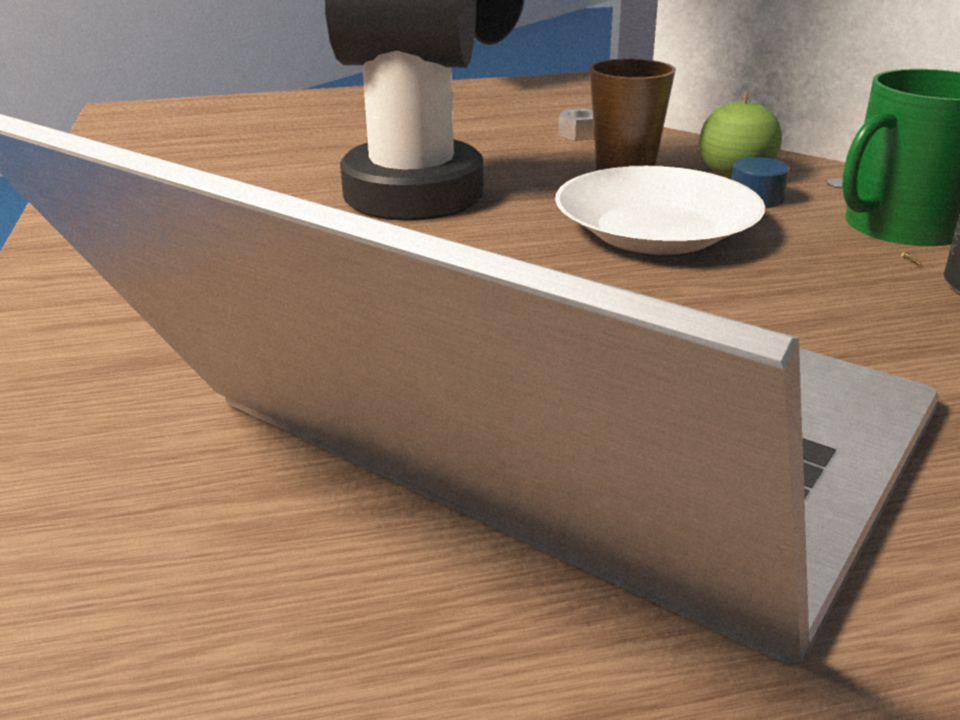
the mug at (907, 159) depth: 649 mm
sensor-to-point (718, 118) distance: 772 mm
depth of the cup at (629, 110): 756 mm
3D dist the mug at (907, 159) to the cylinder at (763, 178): 110 mm
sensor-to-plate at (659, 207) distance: 734 mm
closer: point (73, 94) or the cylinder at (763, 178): the cylinder at (763, 178)
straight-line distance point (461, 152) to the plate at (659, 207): 169 mm
